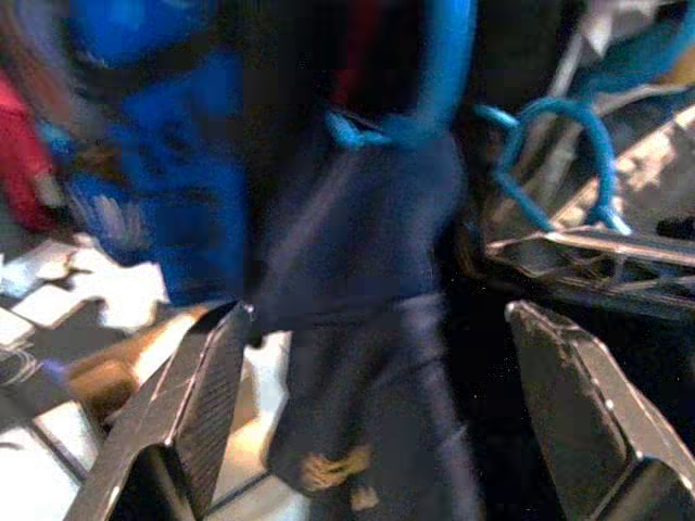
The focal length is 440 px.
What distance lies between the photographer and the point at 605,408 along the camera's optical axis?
0.240ft

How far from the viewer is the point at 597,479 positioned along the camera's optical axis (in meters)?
0.07

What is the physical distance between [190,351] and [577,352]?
0.07 m

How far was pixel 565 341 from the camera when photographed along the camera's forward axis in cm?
8.7

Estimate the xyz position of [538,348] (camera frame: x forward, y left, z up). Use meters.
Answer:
(0.097, -0.042, -0.020)

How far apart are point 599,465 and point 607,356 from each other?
0.02 m

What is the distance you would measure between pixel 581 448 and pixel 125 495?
7.5cm

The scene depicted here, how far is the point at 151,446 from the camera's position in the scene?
66 millimetres

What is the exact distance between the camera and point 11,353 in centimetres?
92.3

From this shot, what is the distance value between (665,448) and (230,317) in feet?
0.27

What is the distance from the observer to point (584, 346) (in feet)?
0.28

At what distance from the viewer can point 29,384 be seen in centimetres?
89.3

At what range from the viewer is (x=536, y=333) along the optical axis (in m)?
0.10

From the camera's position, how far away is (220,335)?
90 mm

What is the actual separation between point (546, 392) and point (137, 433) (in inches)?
3.07

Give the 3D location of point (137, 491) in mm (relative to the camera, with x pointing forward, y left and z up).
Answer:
(65, 31, -34)

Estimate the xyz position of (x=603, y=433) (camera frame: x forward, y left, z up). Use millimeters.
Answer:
(72, -42, -29)
